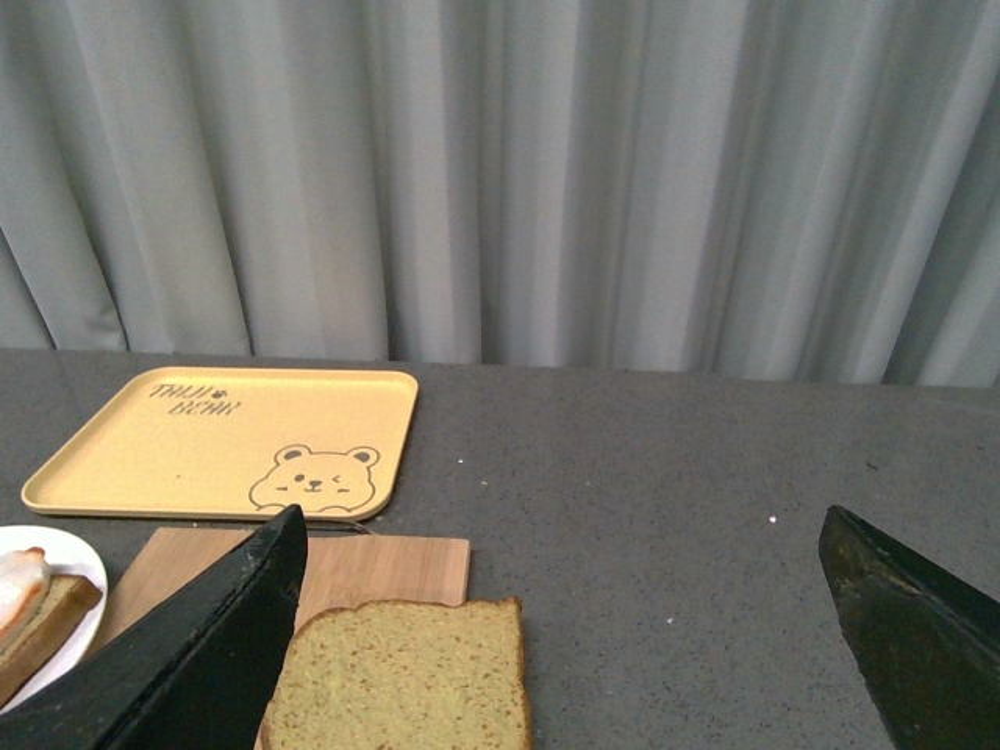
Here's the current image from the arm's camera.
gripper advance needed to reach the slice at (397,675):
14.7 cm
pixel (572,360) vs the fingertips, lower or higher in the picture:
Higher
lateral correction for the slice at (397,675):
Left
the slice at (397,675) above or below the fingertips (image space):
Below
